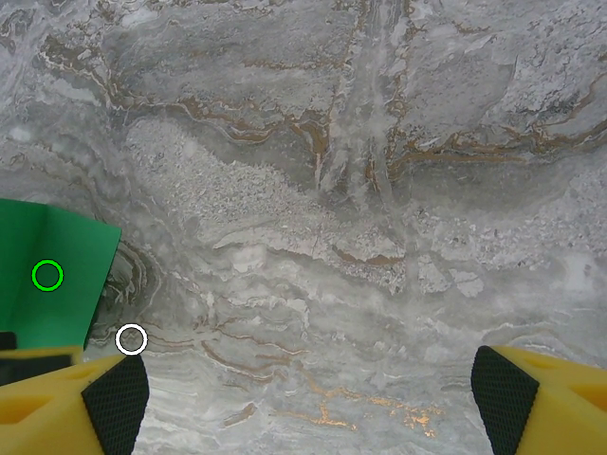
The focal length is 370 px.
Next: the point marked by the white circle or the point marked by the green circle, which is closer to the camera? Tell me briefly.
Should be the point marked by the white circle.
